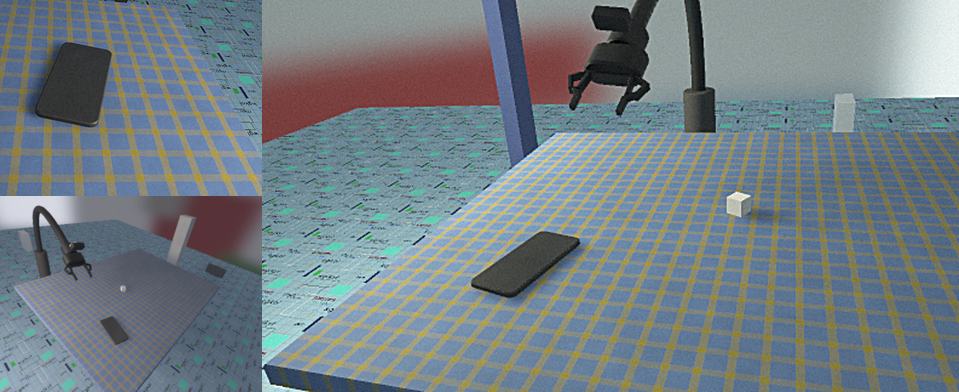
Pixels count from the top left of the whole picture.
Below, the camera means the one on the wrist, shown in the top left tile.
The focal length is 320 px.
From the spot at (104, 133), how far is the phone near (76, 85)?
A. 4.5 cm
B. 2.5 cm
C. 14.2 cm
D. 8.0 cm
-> D. 8.0 cm
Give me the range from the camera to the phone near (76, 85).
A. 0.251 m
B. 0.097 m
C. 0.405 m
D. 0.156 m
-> C. 0.405 m
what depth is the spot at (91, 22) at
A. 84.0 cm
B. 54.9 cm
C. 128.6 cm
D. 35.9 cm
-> B. 54.9 cm
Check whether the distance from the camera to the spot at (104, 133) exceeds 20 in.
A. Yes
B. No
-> B. No
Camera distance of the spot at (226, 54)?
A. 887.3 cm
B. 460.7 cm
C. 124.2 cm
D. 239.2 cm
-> D. 239.2 cm
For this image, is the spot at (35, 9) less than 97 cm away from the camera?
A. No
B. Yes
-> B. Yes
